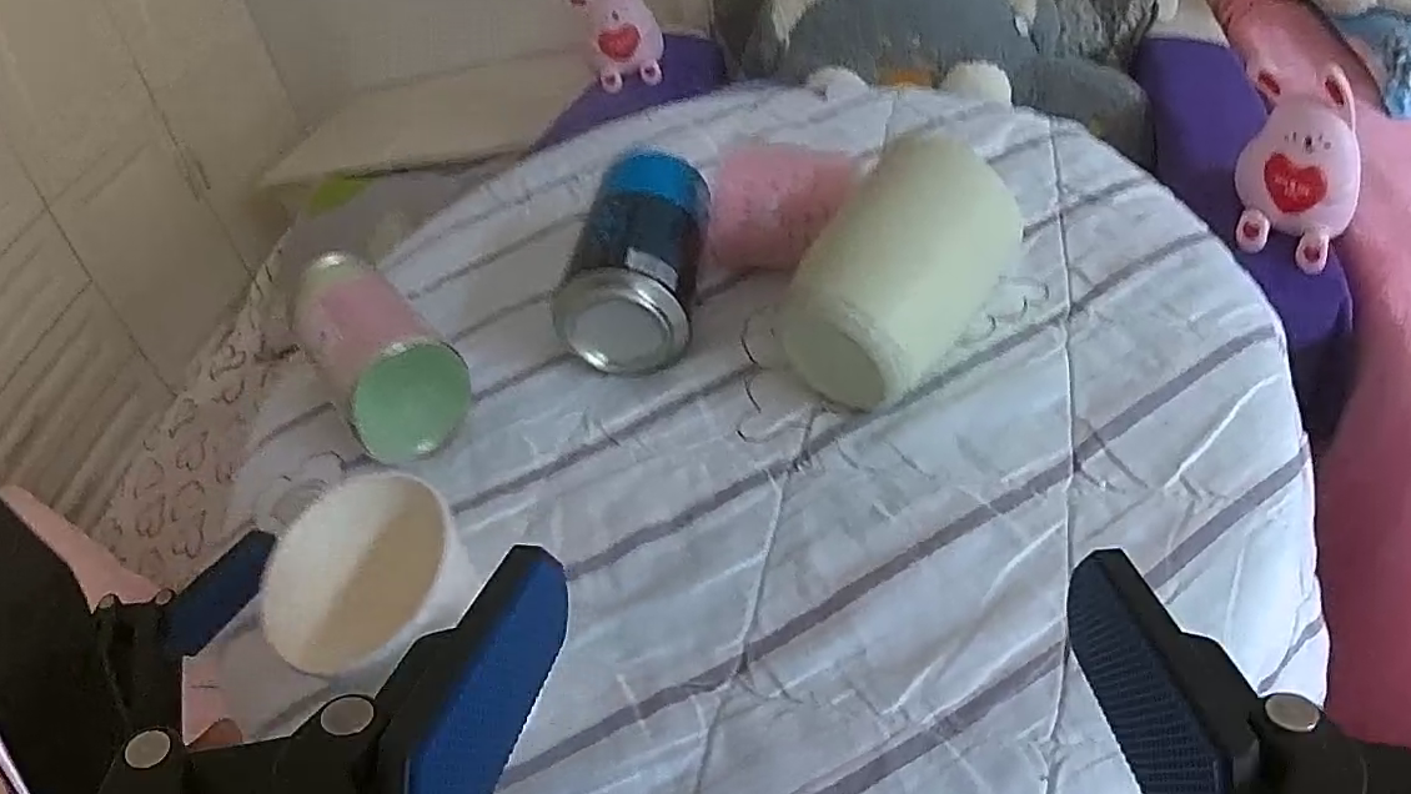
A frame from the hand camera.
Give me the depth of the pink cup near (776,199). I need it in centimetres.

Roughly 36.0 cm

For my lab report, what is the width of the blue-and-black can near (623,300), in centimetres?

Roughly 5.8 cm

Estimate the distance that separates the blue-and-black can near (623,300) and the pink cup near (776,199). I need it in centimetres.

Roughly 8.9 cm

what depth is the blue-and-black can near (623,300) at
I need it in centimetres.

Roughly 32.5 cm

